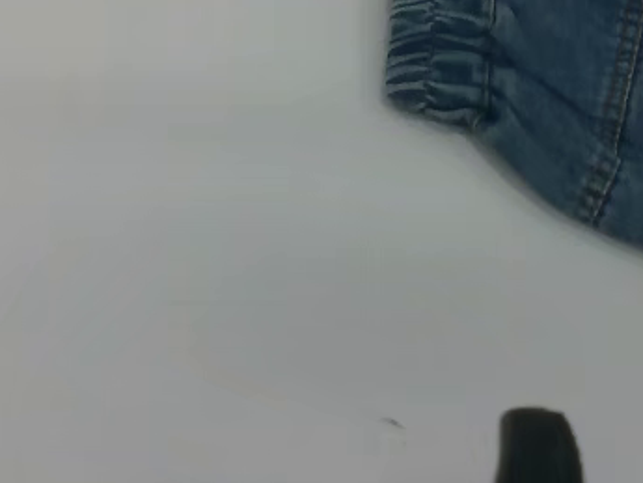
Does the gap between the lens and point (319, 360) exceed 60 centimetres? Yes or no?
No.

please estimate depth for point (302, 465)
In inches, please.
Around 15.2 inches.

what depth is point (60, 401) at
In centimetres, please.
Around 39.6 centimetres.

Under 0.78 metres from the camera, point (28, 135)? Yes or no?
Yes.

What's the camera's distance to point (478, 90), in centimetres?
Around 44.4 centimetres.

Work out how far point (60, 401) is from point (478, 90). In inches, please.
Around 7.6 inches.

